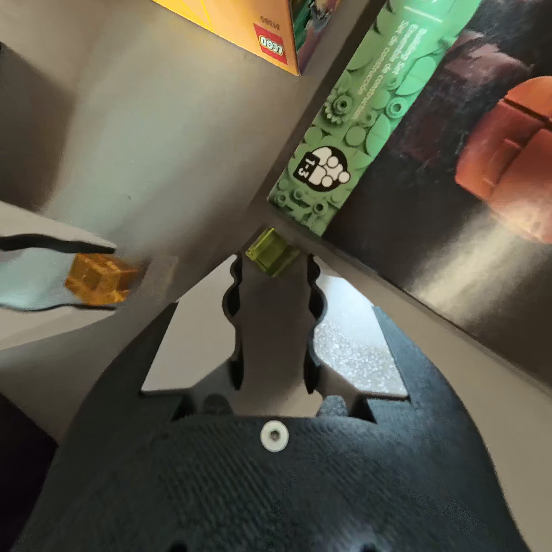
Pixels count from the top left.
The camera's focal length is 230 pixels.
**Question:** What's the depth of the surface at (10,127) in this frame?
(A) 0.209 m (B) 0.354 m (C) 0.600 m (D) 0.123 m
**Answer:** A

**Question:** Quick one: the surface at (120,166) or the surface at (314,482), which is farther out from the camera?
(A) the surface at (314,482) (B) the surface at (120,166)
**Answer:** B

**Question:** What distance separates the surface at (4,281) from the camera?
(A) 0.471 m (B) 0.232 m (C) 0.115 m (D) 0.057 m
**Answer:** B

